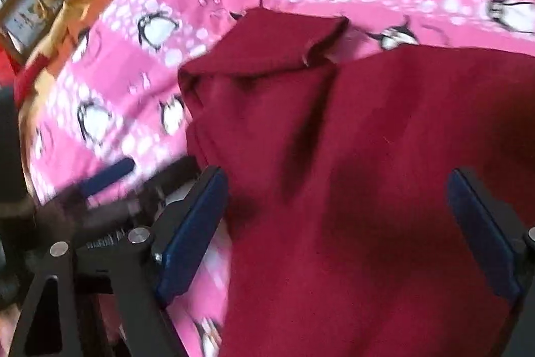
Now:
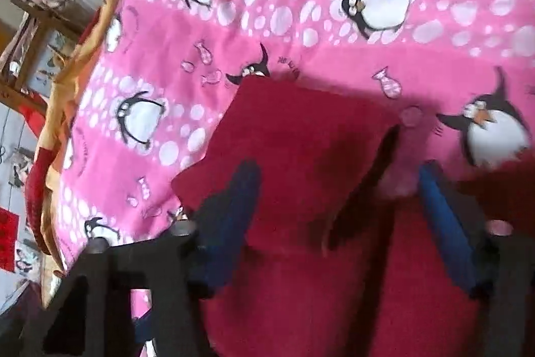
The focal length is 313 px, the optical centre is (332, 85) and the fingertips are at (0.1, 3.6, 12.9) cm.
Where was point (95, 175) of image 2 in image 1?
[104, 66]
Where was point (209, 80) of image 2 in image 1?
[216, 14]
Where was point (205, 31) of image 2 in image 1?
out of view
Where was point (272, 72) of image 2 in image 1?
[267, 9]
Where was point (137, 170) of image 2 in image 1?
[143, 66]
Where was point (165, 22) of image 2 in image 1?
out of view
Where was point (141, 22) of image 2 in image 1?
out of view
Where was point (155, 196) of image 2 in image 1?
[153, 87]
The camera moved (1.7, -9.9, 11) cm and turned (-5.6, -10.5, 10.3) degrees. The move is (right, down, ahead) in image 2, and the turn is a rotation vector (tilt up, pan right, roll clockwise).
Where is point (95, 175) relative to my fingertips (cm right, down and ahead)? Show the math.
Same point in image 1: (104, 66)
Lens distortion: too large to triangulate
Depth ≈ 23.2 cm
Right of the camera ≈ -23.1 cm
Down from the camera ≈ 8.8 cm
Offset = (right, down, depth) - fingertips = (-23.1, 8.8, 23.2) - (0.1, 3.6, 12.9) = (-23.2, 5.2, 10.3) cm
Between the fingers? no
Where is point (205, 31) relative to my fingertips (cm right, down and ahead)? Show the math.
Same point in image 1: out of view, so can't triangulate
Depth ≈ 27.1 cm
Right of the camera ≈ -11.8 cm
Down from the camera ≈ -5.0 cm
Offset = (right, down, depth) - fingertips = (-11.8, -5.0, 27.1) - (0.1, 3.6, 12.9) = (-11.9, -8.6, 14.2) cm
Between the fingers? no
